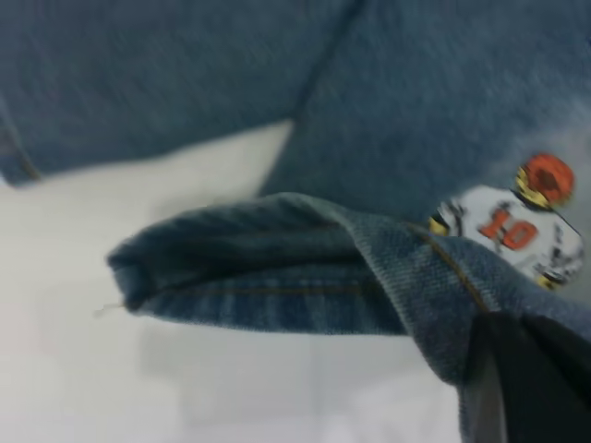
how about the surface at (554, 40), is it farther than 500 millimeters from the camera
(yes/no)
no
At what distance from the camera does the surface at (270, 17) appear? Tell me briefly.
It's about 287 millimeters away.
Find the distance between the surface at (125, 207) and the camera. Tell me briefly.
Its depth is about 292 millimeters.
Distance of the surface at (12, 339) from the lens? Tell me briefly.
About 282 millimeters.
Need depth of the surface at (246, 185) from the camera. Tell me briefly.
It's about 301 millimeters away.
